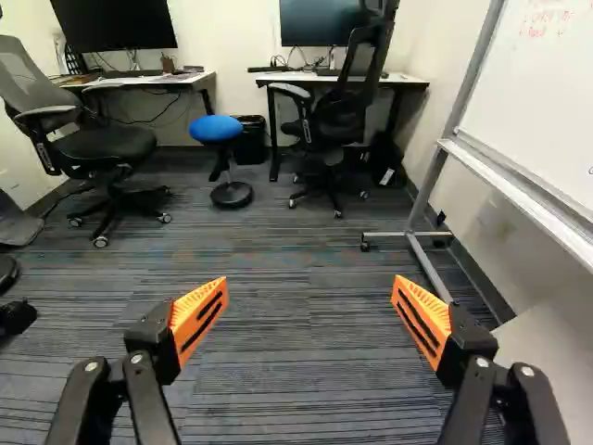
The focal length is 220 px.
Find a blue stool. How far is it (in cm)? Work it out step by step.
Location: (215, 130)
Opposite edges: (213, 115), (229, 208)
Size in the image = sqrt((229 - 213)**2 + (208 - 115)**2) = 94 px
Actual size ~ 60.7 cm
Depth = focal length * actual size / size in the image = 220 * 60.7 / 94 = 142.1 cm
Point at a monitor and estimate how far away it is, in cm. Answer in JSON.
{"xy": [95, 25], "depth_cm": 153.2}
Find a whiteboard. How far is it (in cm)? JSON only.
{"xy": [528, 113], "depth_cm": 61.0}
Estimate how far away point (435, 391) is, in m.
0.81
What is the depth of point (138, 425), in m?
0.08
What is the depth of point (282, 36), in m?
1.55
